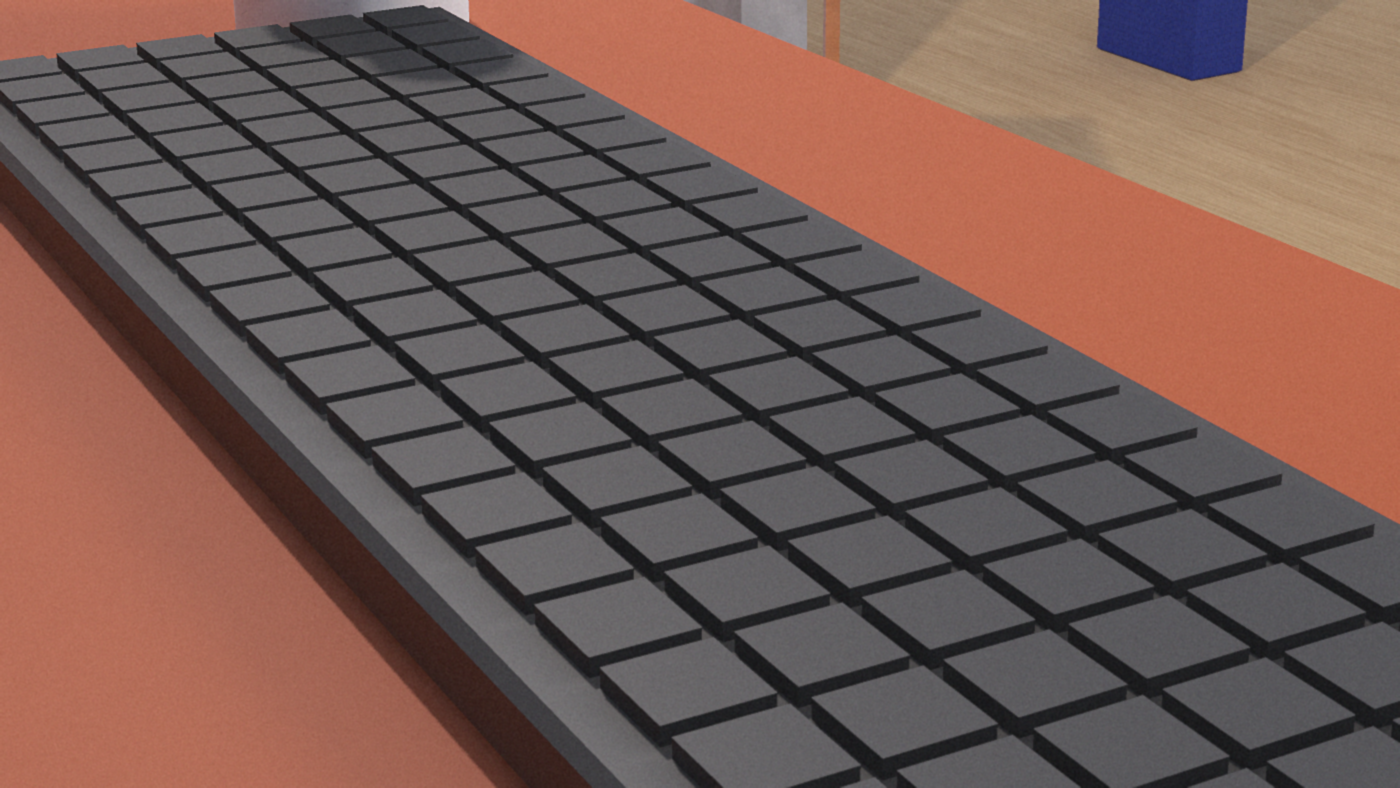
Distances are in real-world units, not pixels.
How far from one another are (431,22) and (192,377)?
208 millimetres

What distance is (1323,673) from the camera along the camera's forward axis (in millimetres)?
301

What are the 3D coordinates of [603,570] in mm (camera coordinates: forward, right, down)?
(328, -13, 23)

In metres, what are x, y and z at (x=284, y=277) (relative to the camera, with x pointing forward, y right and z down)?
(0.436, -0.073, -0.021)

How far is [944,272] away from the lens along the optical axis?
1.583 feet

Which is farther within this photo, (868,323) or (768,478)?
(868,323)

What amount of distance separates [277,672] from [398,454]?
0.134ft

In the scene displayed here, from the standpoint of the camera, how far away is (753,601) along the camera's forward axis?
320 mm

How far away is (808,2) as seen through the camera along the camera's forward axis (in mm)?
4170

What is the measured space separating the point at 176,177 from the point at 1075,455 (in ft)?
0.684

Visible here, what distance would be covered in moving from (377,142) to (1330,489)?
227 mm

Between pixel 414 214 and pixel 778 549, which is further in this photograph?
pixel 414 214

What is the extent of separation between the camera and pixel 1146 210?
1.694 ft

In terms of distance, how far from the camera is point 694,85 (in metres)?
0.607

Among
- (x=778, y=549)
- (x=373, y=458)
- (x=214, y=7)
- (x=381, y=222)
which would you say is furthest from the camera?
(x=214, y=7)

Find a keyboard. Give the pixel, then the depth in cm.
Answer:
[690,438], 36.8 cm

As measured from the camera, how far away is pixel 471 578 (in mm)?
333

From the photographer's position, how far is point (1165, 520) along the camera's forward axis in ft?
1.118
